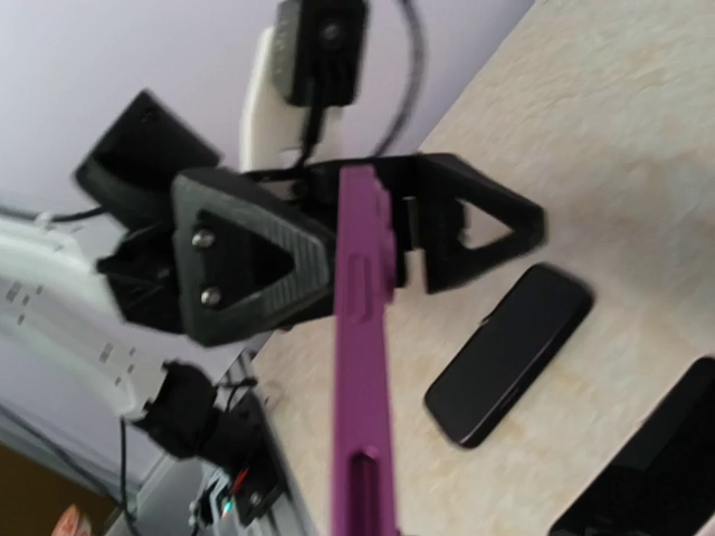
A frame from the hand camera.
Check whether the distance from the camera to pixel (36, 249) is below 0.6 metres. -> Yes.
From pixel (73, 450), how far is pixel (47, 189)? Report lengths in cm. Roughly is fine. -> Approx. 39 centimetres.
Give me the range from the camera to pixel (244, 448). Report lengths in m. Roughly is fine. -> Approx. 0.61 metres.
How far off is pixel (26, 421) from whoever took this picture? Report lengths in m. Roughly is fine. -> Approx. 0.75 metres.
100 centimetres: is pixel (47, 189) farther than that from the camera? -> No.
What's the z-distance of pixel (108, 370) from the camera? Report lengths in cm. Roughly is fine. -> Approx. 51 centimetres.
